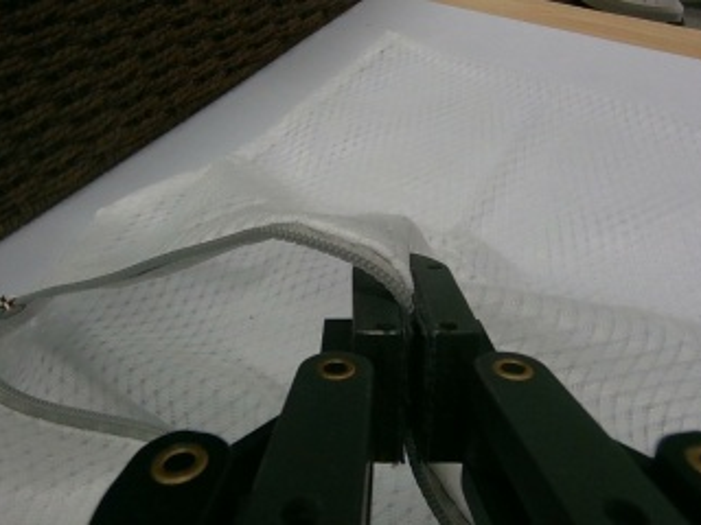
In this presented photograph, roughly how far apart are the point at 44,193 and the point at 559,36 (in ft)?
1.162

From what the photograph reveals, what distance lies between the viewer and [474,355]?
7.9 centimetres

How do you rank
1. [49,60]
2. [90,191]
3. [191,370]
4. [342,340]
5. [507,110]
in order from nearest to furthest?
[342,340]
[191,370]
[49,60]
[90,191]
[507,110]

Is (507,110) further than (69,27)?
Yes

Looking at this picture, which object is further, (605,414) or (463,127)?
(463,127)

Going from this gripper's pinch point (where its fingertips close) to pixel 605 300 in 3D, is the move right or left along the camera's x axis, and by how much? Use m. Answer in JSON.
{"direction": "right", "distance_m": 0.097}

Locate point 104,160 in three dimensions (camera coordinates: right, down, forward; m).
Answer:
(-0.138, -0.057, 0.266)

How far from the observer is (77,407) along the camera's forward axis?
18.0 cm

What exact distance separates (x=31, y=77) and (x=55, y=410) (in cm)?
15.3

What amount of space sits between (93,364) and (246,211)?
9.8 centimetres

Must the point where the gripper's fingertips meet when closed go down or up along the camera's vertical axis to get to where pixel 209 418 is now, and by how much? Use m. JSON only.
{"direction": "down", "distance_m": 0.049}

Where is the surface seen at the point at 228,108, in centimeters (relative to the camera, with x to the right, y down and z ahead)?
(-7.9, -10.0, 30.8)

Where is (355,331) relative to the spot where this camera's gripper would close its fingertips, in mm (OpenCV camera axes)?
(-9, 3, -30)

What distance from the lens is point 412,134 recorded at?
0.915 feet

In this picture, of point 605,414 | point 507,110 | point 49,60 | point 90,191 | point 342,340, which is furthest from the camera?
point 507,110

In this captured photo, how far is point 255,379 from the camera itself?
0.601ft

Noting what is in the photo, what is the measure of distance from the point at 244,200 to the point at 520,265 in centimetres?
14.0

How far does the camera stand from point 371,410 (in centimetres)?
6.4

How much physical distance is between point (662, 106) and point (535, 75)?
7.8 cm

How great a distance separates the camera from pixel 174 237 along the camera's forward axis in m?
0.235

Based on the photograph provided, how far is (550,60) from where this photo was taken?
324 mm

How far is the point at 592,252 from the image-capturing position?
0.215 metres

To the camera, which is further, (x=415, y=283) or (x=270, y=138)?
(x=270, y=138)

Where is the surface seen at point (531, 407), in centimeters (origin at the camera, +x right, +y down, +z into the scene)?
(2.4, 1.9, 6.3)

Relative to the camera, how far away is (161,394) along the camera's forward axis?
0.181 m

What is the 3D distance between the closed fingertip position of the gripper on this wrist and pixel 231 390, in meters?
0.096

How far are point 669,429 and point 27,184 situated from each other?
0.984ft
